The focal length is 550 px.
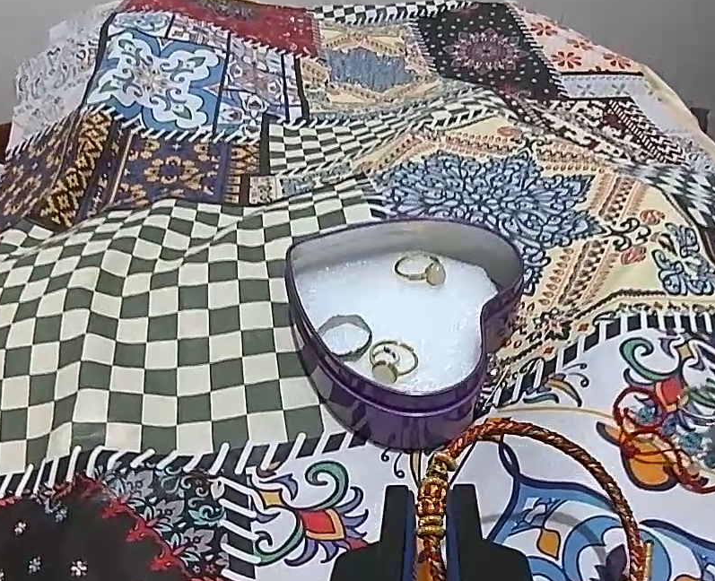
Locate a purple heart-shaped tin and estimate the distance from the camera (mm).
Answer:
(424,406), 185 mm

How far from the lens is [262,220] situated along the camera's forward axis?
306 millimetres

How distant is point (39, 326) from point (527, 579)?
0.235m

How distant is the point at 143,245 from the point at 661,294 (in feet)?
0.855

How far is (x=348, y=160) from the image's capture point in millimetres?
399

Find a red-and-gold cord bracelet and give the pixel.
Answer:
(631, 550)

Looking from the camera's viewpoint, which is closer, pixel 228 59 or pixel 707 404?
pixel 707 404

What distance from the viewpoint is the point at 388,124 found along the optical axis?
0.465 meters

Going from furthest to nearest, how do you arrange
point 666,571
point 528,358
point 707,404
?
point 528,358 > point 707,404 > point 666,571

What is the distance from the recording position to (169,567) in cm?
15.7

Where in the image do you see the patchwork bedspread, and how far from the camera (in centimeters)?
(119, 325), 24.1 centimeters

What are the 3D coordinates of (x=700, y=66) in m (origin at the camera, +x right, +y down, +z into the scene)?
(1.149, -0.835, 1.549)

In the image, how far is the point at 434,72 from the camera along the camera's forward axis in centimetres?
65.1

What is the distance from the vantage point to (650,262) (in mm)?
234

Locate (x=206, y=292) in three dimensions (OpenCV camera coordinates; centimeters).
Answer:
(-7.2, 0.0, 25.8)

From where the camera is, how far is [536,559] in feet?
0.456

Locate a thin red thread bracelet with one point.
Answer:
[649, 415]

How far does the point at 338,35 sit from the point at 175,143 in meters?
0.355

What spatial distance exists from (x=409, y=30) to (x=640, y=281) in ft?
1.997

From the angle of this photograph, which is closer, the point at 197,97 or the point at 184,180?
the point at 184,180

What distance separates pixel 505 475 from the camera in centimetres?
17.4
